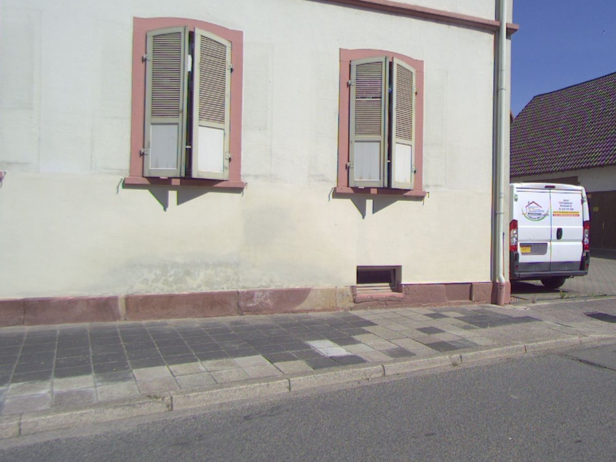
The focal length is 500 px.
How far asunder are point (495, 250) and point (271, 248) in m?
3.77

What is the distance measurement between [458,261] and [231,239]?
145 inches

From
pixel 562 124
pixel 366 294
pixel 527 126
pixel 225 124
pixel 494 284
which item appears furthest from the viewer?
pixel 527 126

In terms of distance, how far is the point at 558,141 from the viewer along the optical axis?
25.3 metres

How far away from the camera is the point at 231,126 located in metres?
6.88

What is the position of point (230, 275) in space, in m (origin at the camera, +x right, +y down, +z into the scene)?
(-1.04, 0.59, 6.93)

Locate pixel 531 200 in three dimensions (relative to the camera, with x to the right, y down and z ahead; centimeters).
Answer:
(452, -59, 973)

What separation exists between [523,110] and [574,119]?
6.46m

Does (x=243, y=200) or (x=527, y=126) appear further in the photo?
(x=527, y=126)

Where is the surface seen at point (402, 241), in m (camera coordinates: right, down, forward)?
(1.50, 0.16, 7.72)

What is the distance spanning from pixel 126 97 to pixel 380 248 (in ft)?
13.4

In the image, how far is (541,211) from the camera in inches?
387

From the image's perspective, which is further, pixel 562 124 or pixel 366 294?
pixel 562 124

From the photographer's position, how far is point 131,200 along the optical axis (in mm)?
6555

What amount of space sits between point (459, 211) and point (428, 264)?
1000 mm

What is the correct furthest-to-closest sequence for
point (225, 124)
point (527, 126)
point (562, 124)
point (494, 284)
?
point (527, 126), point (562, 124), point (494, 284), point (225, 124)

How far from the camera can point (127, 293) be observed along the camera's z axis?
6.55 m

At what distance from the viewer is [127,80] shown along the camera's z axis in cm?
650

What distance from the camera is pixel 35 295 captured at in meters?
6.32

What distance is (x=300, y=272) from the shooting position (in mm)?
7237

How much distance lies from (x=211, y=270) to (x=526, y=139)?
86.4ft

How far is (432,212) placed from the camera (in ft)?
25.7

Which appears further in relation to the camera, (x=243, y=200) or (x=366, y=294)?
(x=366, y=294)
